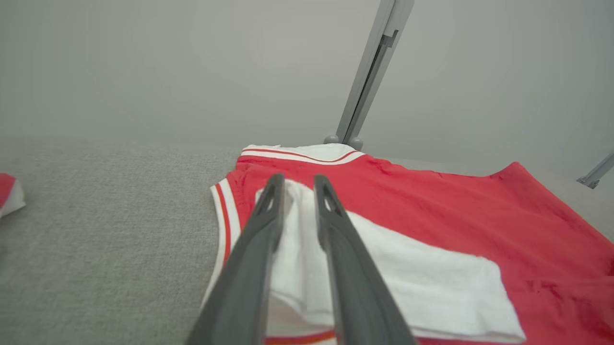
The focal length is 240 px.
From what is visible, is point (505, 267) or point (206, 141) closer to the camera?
point (505, 267)

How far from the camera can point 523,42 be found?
533mm

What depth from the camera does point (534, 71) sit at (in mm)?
585

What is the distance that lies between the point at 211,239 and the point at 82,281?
0.073m

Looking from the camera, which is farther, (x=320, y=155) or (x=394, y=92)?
(x=394, y=92)

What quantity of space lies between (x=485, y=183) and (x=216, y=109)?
51.1cm

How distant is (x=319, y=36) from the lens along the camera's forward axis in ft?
1.519

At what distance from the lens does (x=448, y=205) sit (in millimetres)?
246

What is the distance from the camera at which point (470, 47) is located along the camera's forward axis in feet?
1.717

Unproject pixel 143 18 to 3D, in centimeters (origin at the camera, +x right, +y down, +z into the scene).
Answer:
(-28.7, -25.9, 39.6)

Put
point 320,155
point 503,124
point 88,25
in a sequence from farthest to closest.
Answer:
point 503,124, point 88,25, point 320,155

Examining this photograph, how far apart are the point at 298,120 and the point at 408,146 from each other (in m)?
0.338

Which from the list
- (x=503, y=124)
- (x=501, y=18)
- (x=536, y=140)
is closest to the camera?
(x=501, y=18)

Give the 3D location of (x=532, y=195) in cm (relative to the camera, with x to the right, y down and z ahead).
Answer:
(28.4, 3.6, 28.6)

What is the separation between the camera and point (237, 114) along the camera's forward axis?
0.535 meters

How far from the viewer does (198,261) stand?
15.2cm

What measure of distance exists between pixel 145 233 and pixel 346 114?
0.506 meters

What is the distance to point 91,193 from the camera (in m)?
0.180

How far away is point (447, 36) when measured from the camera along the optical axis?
1.642 feet

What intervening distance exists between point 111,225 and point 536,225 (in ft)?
1.292

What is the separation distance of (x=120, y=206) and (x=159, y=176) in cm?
4.3

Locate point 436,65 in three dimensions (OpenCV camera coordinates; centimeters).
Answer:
(30.0, -23.5, 53.9)

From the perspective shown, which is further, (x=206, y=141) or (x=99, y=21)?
(x=206, y=141)
